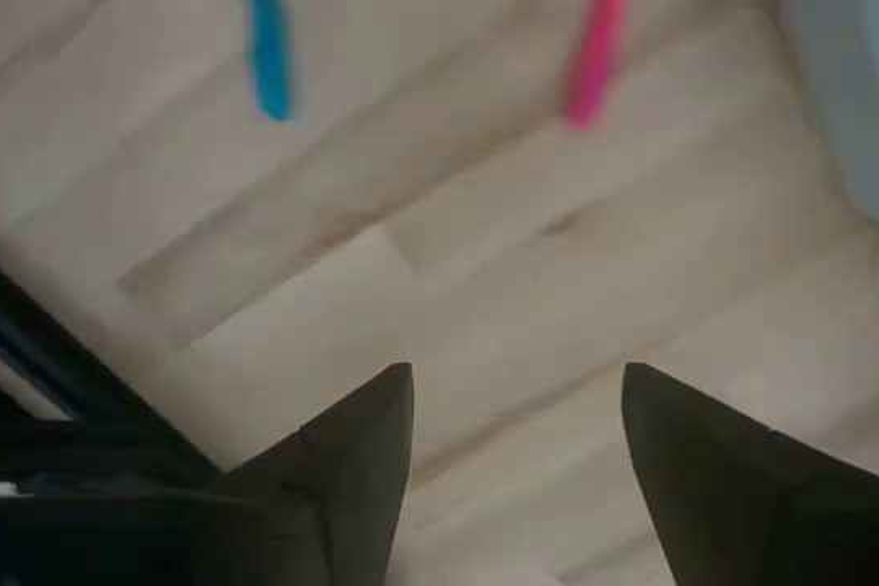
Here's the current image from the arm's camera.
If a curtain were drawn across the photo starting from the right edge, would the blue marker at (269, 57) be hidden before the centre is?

No.

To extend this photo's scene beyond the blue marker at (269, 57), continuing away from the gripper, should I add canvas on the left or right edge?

Left.

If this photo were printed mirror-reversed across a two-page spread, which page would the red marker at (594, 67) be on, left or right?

Left.

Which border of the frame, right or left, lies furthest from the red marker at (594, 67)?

Left.

